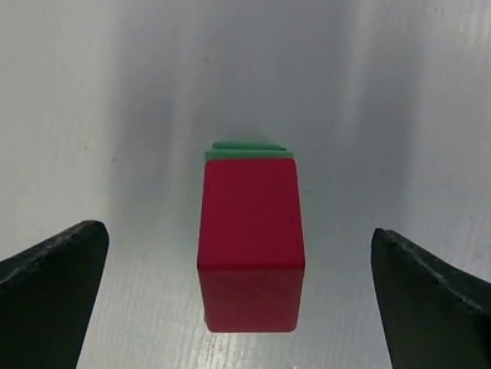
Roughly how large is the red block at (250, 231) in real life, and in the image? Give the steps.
Actual size ≈ 5.8 cm
Edges: (249, 160), (253, 331)
Apparent size = √((253 − 249)² + (331 − 160)²) = 171 px
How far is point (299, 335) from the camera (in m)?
0.24
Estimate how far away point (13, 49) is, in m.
0.23
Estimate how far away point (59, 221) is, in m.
0.24
